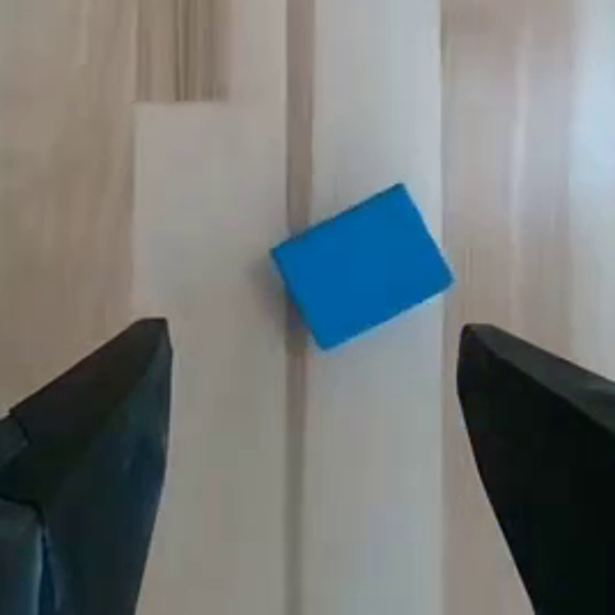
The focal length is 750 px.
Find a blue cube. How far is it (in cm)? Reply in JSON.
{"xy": [361, 267], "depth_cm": 19.1}
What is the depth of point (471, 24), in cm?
21.1
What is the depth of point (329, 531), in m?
0.207
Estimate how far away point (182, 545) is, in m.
0.209
